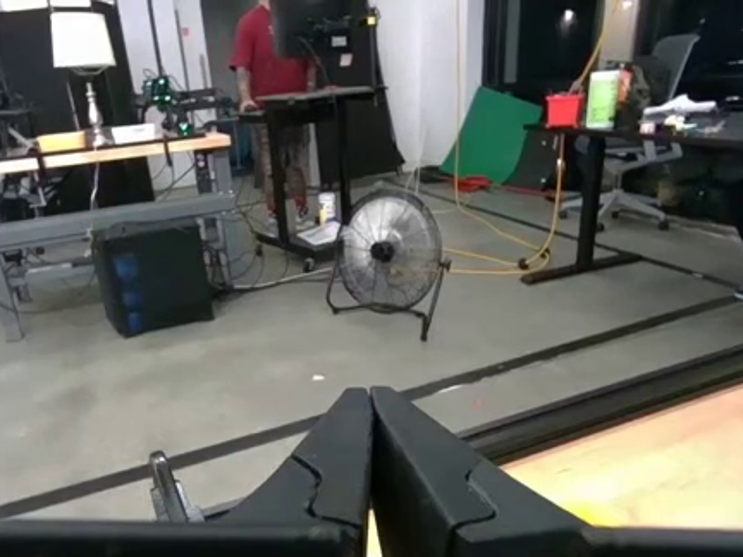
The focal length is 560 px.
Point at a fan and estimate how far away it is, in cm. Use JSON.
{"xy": [389, 263], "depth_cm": 232.7}
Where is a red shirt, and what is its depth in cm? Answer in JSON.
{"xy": [279, 74], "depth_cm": 308.9}
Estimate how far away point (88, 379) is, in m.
2.230
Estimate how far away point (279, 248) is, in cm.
359.4
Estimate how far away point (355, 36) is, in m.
3.102
